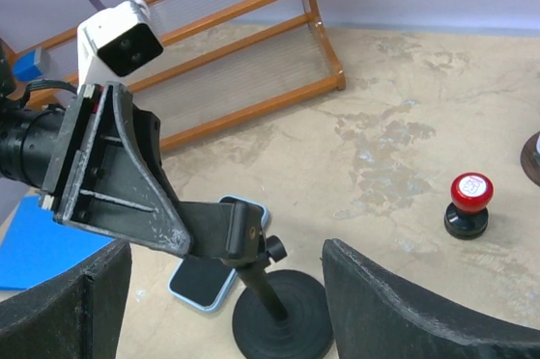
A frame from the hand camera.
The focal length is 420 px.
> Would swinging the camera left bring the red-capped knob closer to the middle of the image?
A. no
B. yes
A
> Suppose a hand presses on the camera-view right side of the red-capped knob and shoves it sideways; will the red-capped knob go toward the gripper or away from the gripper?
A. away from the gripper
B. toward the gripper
B
